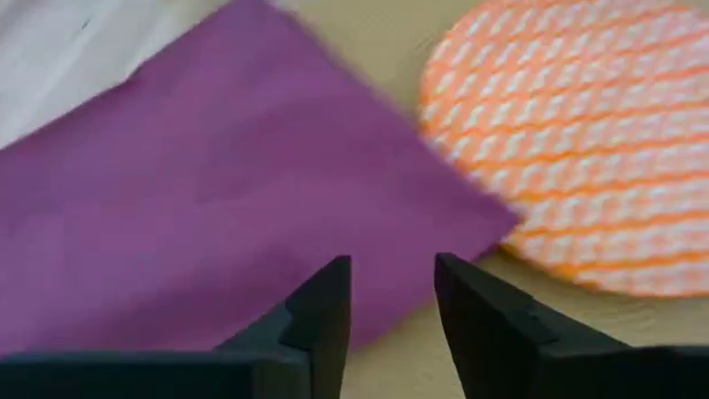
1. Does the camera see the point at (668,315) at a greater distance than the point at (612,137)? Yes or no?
no
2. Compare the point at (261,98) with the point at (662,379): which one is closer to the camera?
point at (662,379)
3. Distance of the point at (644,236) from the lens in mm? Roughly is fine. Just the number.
189
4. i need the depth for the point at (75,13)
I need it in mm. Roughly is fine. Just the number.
294
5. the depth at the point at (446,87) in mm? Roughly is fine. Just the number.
227
